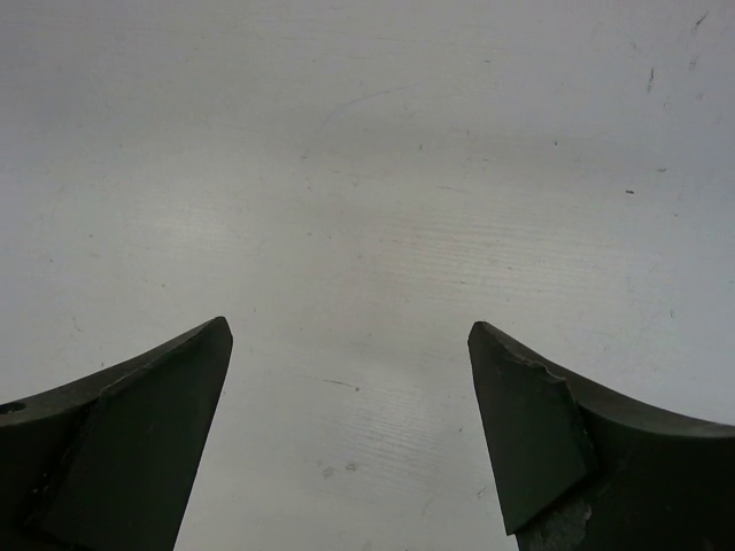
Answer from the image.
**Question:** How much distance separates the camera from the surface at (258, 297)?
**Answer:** 11.8in.

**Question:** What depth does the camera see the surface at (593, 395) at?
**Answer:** 3.5in.

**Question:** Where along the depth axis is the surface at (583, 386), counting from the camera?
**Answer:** 3.7in.

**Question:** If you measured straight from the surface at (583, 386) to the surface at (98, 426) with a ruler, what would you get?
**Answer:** 3.7in.

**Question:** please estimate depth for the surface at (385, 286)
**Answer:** 11.2in.

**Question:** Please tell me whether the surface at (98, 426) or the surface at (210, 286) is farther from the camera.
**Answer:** The surface at (210, 286).

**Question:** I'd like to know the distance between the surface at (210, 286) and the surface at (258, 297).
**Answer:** 1.4in.

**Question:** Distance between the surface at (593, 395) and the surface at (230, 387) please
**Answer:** 10.0in.

